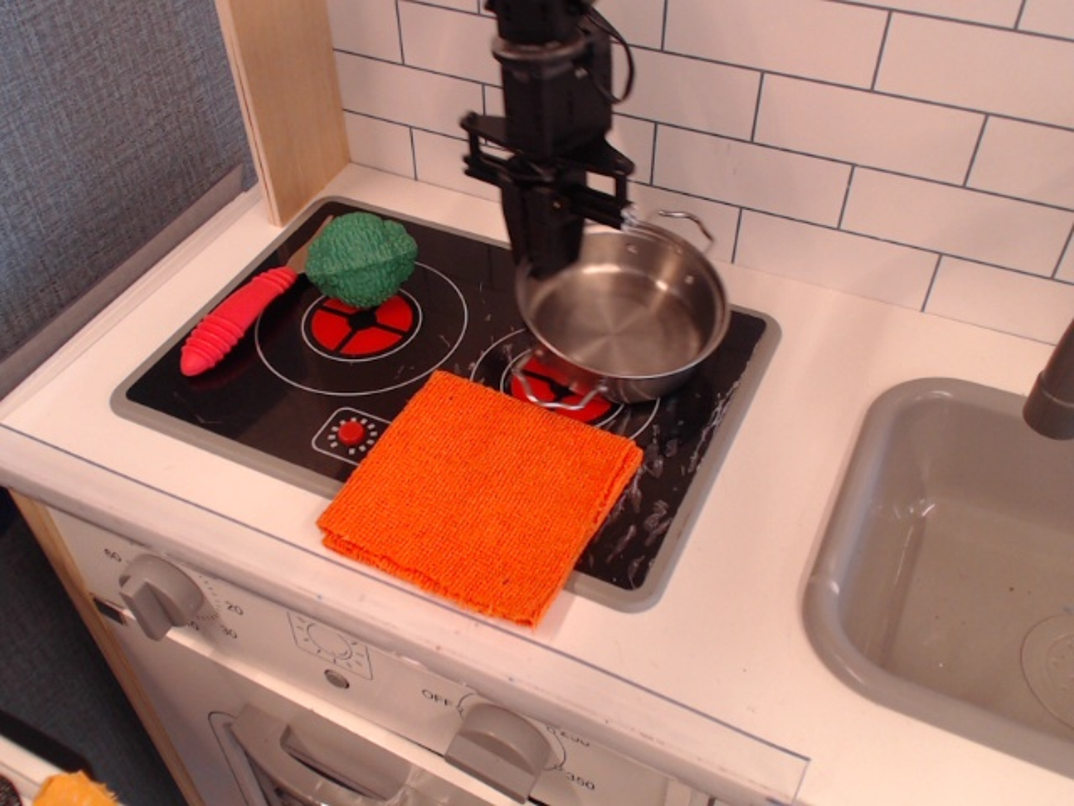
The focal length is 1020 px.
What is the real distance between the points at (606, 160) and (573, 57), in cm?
4.5
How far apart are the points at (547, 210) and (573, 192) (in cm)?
1.4
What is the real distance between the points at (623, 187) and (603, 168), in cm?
1.3
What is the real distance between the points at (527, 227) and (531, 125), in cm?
5.7
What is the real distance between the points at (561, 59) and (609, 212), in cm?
6.8
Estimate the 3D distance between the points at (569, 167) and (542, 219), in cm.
2.6
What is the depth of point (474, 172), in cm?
50.5
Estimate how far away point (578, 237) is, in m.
0.496
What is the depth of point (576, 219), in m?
0.491
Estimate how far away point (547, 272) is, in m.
0.491
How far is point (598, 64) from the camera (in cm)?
45.5
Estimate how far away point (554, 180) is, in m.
0.464
